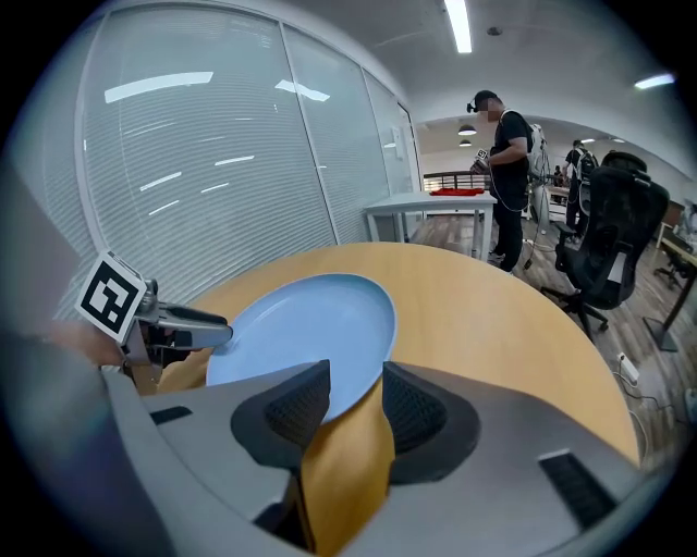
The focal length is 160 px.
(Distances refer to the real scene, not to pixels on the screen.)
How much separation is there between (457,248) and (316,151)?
7.062ft

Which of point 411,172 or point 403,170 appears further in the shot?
point 411,172

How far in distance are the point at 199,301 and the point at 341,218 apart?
3.358 ft

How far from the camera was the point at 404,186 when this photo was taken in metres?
2.30

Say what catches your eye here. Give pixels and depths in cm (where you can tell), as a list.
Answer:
- person (510,163)
- blue plate (305,325): 23.8 cm

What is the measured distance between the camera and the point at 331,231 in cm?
113.4

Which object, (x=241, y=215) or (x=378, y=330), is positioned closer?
(x=378, y=330)

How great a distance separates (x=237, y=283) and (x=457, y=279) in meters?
0.64

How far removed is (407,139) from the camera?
240.0 cm

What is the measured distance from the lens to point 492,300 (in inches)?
7.66

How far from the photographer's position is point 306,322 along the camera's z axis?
24.3cm

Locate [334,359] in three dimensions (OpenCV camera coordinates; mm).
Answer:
(-17, 91, 176)

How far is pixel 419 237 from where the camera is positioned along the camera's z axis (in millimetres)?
2702

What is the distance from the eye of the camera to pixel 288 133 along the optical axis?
2.368 feet

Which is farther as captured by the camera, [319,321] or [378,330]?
[319,321]

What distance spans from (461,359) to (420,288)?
0.14 m

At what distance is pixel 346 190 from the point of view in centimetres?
120.0

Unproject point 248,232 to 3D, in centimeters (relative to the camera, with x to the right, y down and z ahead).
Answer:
(-47.5, -22.5, 68.8)
